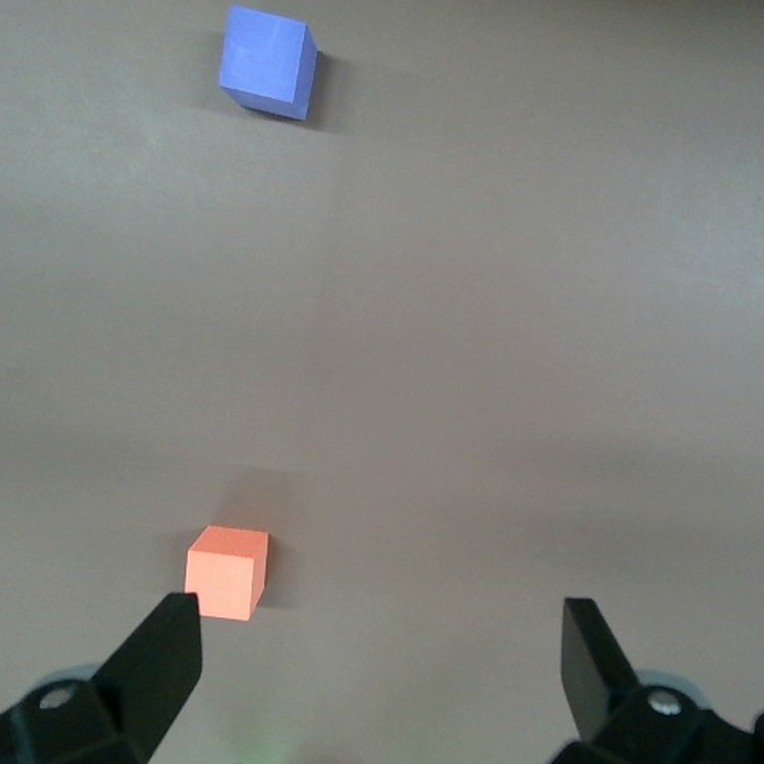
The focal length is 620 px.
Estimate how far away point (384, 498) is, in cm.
60.9
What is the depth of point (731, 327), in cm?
58.9
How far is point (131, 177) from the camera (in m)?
0.545
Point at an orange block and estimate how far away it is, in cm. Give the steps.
Pixel: (228, 573)
Endpoints: (220, 618), (231, 528)
Size in pixels = sqrt((231 - 220)^2 + (618 - 528)^2) = 91 px
Actual size: about 8.3 cm
Depth = focal length * actual size / size in pixels = 620 * 8.3 / 91 = 56.5 cm
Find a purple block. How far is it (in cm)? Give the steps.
Pixel: (265, 62)
Endpoints: (224, 52), (313, 74)
Size in pixels = sqrt((313 - 224)^2 + (74 - 52)^2) = 92 px
Actual size: about 7.2 cm
Depth = focal length * actual size / size in pixels = 620 * 7.2 / 92 = 48.5 cm
